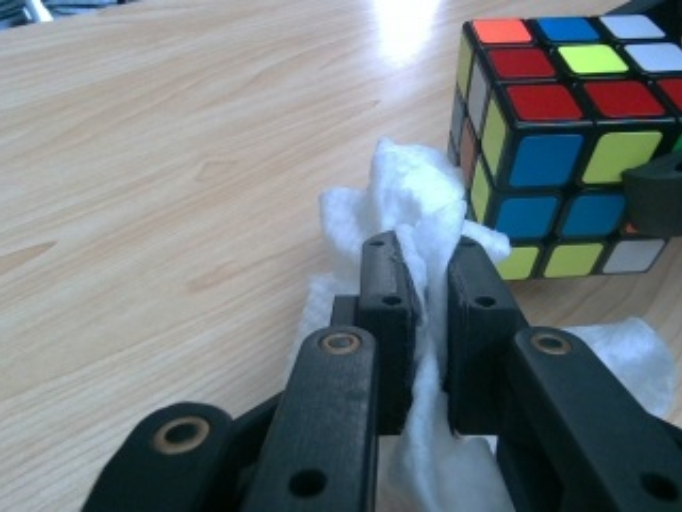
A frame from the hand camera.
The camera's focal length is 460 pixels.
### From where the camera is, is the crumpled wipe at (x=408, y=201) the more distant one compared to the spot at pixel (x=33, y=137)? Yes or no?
no

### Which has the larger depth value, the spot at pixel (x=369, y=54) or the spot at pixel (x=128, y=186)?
For the spot at pixel (x=369, y=54) versus the spot at pixel (x=128, y=186), the deeper object is the spot at pixel (x=369, y=54).

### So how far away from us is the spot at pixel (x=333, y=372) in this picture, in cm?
Looking through the camera, the spot at pixel (x=333, y=372) is about 6.5cm away.

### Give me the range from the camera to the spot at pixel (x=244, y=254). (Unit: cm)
From where the picture was taken, the spot at pixel (x=244, y=254) is about 19.5cm away.

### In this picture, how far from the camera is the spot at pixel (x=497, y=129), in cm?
The spot at pixel (x=497, y=129) appears at a camera distance of 10.8cm.

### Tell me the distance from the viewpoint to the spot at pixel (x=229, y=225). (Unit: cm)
The distance from the camera to the spot at pixel (x=229, y=225) is 20.5cm.

